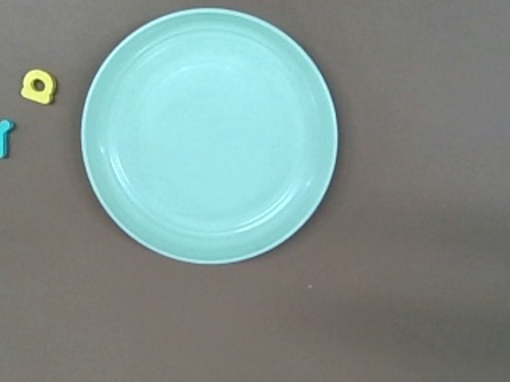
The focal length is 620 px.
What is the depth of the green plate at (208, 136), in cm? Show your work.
Actual size ≈ 19.9 cm
Opposite edges: (80, 136), (338, 136)
Apparent size = 338 - 80 = 258 px
Depth = focal length × actual size / apparent size = 620 × 19.9 / 258 = 47.8 cm
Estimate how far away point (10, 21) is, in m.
0.49
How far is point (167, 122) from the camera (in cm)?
49.8
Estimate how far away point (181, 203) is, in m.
0.51
